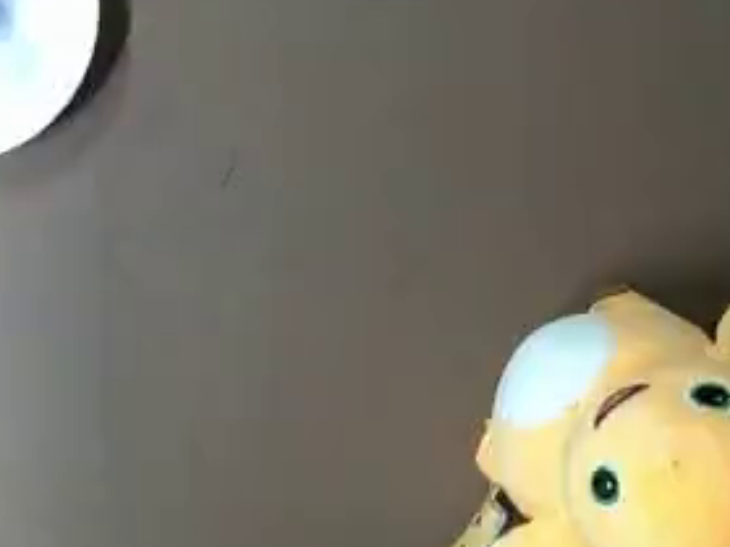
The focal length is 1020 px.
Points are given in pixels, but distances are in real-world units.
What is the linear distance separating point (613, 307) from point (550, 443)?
4.65 inches

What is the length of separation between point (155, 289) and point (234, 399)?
85 mm

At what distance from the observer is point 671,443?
43.6cm

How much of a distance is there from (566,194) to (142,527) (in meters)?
0.338

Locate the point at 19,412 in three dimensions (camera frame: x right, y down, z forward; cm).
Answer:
(-21.8, 8.8, 62.3)

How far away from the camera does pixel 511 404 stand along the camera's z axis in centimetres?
56.9

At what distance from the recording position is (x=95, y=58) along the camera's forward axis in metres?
0.601

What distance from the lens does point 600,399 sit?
491mm

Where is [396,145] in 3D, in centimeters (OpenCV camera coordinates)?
(1.8, -7.8, 62.3)

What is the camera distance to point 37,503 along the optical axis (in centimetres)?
63.1

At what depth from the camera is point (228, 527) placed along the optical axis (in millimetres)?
643

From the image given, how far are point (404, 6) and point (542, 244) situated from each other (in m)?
0.169

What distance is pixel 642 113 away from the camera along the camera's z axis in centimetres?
63.4

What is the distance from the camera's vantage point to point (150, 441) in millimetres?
632

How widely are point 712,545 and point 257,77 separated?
359 millimetres

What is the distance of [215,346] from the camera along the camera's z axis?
0.629 metres

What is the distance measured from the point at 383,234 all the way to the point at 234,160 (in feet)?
0.335

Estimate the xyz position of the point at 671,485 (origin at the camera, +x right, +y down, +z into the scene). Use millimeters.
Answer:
(125, 87, 430)
